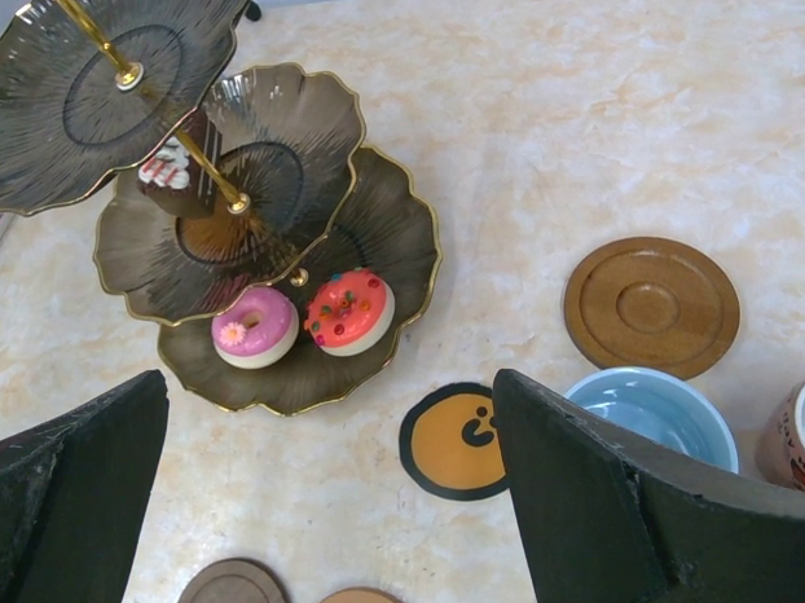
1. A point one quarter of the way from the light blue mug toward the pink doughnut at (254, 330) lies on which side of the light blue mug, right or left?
left
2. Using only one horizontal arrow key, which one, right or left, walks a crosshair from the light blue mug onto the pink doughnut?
left
